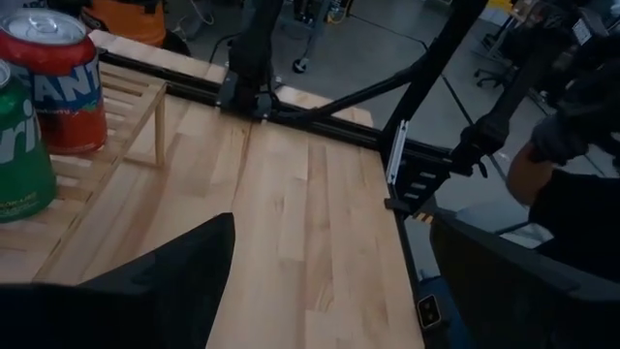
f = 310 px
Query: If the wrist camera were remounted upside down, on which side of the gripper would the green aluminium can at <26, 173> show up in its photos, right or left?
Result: right
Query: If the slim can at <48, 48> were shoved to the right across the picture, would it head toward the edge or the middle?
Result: the middle
